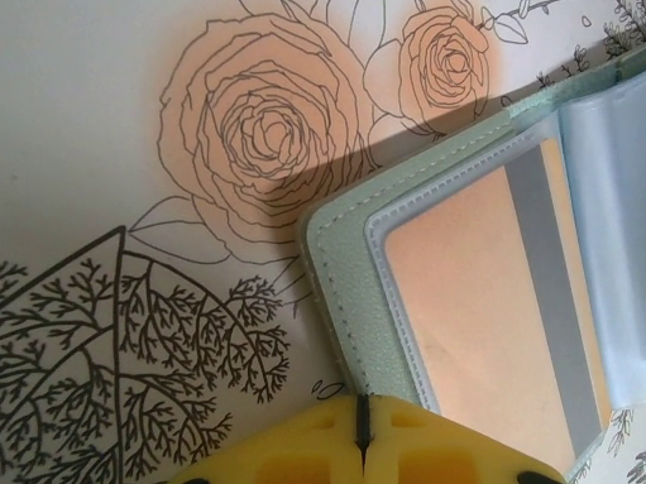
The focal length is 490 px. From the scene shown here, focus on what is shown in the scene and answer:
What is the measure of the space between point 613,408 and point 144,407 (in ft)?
0.446

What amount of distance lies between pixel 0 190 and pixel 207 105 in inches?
1.19

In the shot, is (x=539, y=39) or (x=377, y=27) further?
(x=539, y=39)

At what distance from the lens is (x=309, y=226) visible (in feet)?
0.274

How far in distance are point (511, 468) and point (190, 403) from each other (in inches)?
1.99

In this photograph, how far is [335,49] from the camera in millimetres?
88

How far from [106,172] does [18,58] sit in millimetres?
17

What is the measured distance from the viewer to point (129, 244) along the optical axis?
0.075 metres

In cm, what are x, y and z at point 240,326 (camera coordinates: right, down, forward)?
(-1.4, 1.4, 8.5)

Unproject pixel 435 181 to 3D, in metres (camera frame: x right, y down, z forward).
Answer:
(0.022, -0.012, 0.094)

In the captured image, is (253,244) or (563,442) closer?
(253,244)

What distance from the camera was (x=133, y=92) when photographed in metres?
0.072

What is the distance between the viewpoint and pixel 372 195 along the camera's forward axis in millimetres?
88

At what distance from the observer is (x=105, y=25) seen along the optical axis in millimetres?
69

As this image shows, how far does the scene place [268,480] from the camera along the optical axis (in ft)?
0.234

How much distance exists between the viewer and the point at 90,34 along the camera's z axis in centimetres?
6.8
